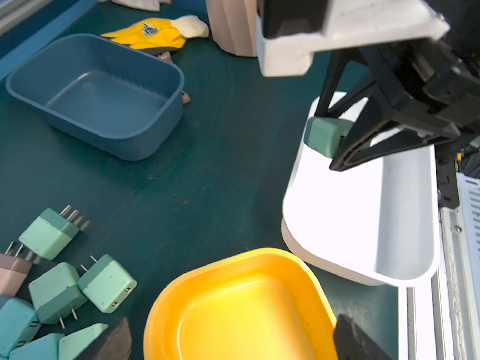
How far does the arm still need to advance before the fingertips are even with the blue bin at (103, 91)? About 366 mm along the axis.
Estimate how far from the lens the yellow tray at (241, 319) is. It's roughly 249 mm from the lens.
Left or right: where is the blue bin relative to the jaws? left
vertical distance from gripper axis to the yellow tray (tool frame)? Roughly 145 mm down.
